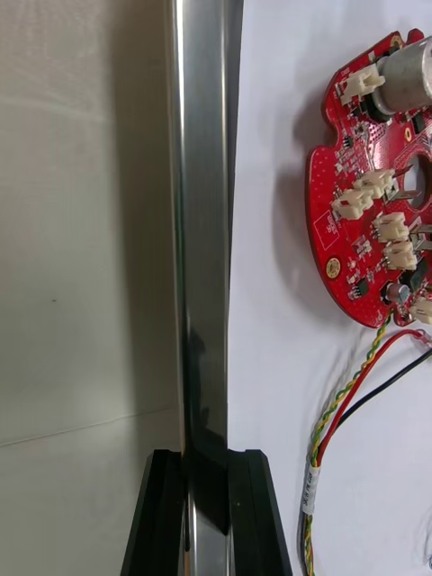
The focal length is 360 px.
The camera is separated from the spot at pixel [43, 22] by 0.084m.
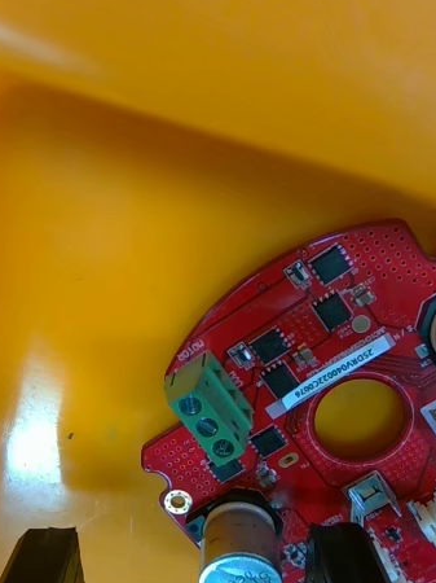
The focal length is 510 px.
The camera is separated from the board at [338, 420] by 0.107m.
